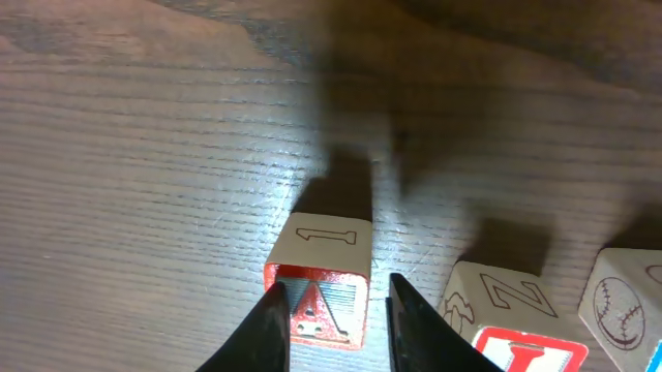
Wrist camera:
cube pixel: (314,303)
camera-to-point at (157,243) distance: 0.13m
